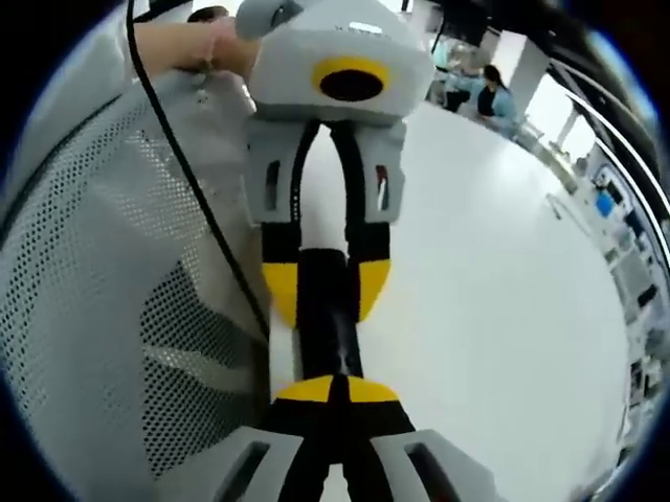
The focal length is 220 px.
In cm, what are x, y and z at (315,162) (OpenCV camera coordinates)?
(-2.5, -13.0, 24.6)

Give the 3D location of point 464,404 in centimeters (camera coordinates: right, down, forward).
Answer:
(10.1, 10.6, 13.0)

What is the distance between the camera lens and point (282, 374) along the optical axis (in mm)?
131

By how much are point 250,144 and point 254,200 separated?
0.099 ft

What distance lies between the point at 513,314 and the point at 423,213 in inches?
5.92

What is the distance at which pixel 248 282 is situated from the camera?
6.33 inches

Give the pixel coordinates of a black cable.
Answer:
[197, 189]

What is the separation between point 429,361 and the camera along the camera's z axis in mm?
147

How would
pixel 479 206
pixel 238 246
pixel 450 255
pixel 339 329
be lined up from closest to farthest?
pixel 339 329 → pixel 238 246 → pixel 450 255 → pixel 479 206

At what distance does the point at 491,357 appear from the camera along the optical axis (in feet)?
0.498

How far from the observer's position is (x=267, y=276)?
12.0 cm

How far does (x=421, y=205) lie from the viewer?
0.232m

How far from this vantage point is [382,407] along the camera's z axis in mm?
70

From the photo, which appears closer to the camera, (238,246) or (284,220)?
(284,220)

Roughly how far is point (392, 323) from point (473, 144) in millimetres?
511

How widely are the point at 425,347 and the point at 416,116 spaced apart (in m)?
0.518

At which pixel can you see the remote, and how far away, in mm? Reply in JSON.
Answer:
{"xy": [327, 319], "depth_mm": 137}

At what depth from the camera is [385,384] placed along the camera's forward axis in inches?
5.36

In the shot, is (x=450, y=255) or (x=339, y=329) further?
(x=450, y=255)
